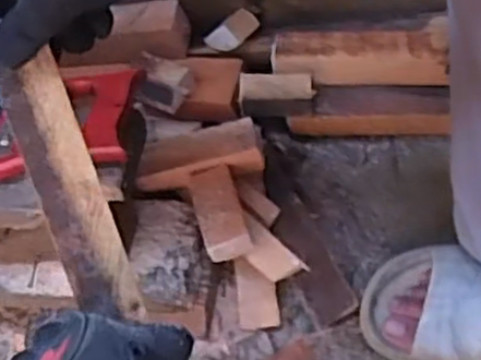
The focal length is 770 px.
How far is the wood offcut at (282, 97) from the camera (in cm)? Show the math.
Edge pixels: (238, 94), (315, 95)
Actual size ≈ 7.7 cm
Size in the image = sqrt((315 - 238)^2 + (95 - 94)^2) = 77 px
Depth = focal length * actual size / size in the image = 770 * 7.7 / 77 = 77.0 cm
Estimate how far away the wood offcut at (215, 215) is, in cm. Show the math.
Edge pixels: (205, 170), (233, 261)
Actual size ≈ 8.9 cm
Size in the image = sqrt((233 - 205)^2 + (261 - 170)^2) = 95 px
Depth = focal length * actual size / size in the image = 770 * 8.9 / 95 = 72.1 cm
